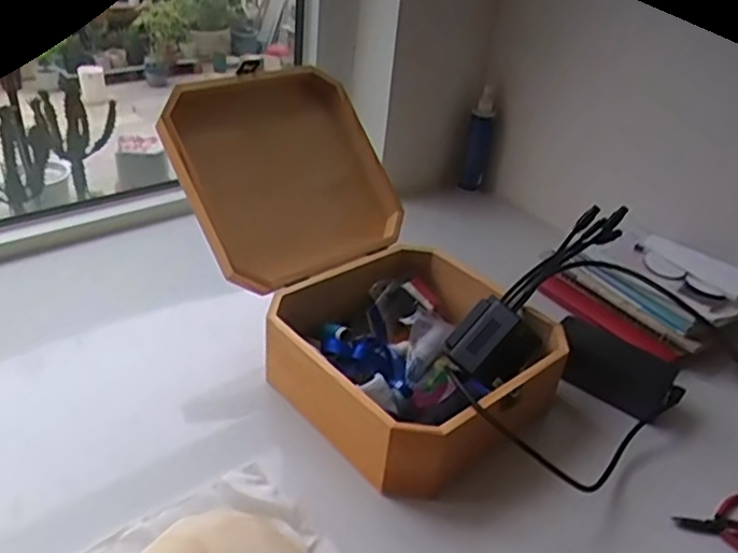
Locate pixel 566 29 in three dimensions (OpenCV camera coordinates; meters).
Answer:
(0.241, -0.301, 0.789)

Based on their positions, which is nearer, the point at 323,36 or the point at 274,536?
the point at 274,536

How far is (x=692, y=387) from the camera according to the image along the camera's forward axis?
715 mm

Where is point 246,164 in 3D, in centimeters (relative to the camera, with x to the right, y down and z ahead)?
(-14.6, -13.5, 77.4)

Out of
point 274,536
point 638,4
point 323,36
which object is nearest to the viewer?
point 274,536

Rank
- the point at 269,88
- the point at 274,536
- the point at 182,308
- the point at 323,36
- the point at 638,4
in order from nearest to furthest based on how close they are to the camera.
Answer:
the point at 274,536 → the point at 638,4 → the point at 269,88 → the point at 182,308 → the point at 323,36

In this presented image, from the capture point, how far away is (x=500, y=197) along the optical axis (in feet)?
3.694

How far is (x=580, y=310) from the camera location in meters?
0.845

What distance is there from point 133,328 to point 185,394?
4.73 inches

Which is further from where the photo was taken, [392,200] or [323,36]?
[323,36]

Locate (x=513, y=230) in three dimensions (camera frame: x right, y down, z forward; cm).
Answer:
(26.0, -8.2, 116.4)

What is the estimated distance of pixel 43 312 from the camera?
0.872 metres

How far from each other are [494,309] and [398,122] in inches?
26.11

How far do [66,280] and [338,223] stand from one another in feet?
1.228

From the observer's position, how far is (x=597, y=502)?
587mm

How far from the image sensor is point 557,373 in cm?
65.8

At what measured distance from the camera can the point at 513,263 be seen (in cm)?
123.5

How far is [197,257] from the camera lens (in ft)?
2.767

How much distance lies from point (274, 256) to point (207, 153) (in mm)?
142

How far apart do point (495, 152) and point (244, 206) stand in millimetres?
501

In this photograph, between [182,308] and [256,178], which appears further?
[182,308]

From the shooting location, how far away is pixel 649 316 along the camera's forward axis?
31.52 inches

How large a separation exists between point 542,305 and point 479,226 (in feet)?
1.112
